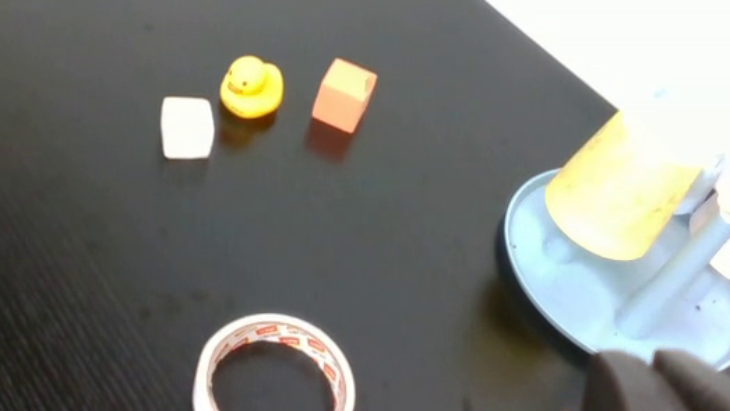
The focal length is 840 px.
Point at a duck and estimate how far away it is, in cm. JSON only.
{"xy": [253, 83], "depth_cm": 61.2}
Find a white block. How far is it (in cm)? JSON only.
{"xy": [186, 125], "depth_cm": 59.1}
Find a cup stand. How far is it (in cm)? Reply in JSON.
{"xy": [666, 299], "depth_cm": 53.7}
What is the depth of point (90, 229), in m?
0.520
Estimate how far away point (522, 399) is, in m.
0.513
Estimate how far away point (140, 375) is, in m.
0.464
